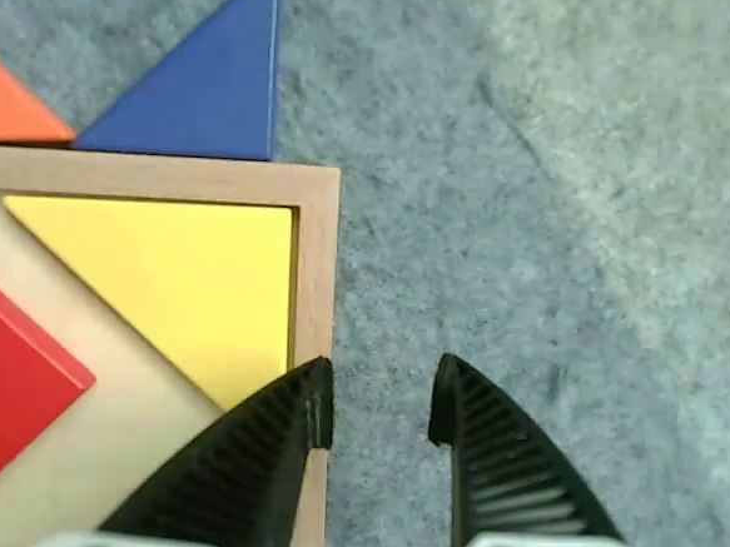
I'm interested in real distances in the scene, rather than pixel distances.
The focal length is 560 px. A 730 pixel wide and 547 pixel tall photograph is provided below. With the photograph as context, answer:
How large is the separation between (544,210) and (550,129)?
23mm

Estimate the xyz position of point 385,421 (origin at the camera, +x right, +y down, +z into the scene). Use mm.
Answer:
(6, 43, 166)

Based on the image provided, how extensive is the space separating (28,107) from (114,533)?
111mm

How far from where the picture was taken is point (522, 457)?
94 millimetres

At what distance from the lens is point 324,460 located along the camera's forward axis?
0.528 feet

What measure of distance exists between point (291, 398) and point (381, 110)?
0.267ft

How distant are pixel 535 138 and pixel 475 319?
0.177 ft

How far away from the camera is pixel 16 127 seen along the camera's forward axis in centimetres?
14.1

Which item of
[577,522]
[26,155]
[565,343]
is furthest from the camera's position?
[565,343]

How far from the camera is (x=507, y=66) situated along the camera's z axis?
153 mm

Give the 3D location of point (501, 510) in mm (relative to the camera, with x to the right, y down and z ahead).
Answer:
(20, 35, 83)

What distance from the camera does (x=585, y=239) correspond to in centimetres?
16.3

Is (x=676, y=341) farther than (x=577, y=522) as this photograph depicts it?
Yes

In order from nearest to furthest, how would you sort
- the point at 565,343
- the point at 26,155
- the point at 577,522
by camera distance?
the point at 577,522 < the point at 26,155 < the point at 565,343

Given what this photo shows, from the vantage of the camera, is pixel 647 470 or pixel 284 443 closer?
pixel 284 443

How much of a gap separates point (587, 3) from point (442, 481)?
14.2 cm

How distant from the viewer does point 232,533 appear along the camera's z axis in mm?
80

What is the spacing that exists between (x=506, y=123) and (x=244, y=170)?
7.2cm

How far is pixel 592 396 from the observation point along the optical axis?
17.1 cm

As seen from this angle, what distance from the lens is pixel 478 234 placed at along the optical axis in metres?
0.160

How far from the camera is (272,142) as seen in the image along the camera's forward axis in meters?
0.146

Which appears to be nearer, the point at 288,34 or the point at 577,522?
the point at 577,522

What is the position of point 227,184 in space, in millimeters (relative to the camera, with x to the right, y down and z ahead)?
(-35, -22, 143)
